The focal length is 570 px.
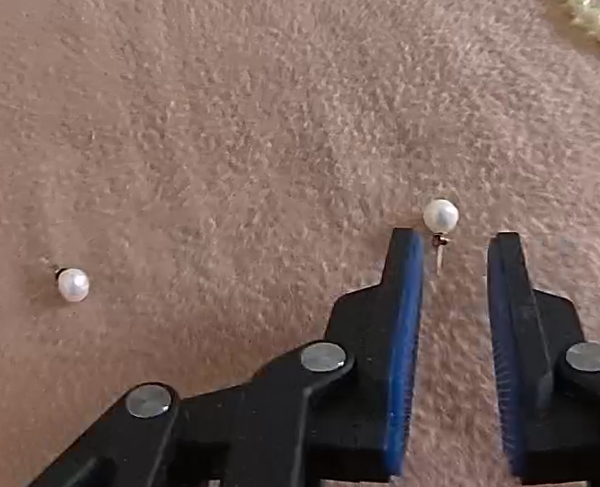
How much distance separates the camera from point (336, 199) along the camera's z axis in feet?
0.488

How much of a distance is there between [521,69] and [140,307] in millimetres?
132

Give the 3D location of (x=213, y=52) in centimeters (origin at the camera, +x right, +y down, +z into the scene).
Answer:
(-2.8, -5.7, 16.6)

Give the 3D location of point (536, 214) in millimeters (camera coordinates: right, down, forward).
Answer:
(63, -6, 144)

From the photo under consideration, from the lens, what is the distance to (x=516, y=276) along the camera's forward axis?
0.098 meters

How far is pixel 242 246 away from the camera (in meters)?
0.145

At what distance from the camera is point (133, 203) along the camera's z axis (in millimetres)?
150

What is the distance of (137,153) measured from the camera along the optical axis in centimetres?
15.5

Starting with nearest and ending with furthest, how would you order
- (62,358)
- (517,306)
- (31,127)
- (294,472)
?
(294,472) → (517,306) → (62,358) → (31,127)

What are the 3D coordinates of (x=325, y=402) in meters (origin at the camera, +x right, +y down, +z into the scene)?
(0.003, 0.023, 0.080)

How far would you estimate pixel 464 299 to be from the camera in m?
0.138

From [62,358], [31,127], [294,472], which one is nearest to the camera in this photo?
[294,472]

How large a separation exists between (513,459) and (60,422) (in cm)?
10.7

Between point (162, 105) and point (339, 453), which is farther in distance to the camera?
point (162, 105)

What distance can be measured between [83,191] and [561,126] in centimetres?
14.1

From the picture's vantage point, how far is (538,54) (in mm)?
163

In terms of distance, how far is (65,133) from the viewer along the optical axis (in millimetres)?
158

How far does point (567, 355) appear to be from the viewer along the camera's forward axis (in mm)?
78

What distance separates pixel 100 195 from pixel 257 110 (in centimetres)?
5.1

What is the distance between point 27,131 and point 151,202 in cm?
4.9

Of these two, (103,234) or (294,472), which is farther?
(103,234)

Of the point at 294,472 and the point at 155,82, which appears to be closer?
the point at 294,472

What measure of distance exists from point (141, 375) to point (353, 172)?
3.04 inches
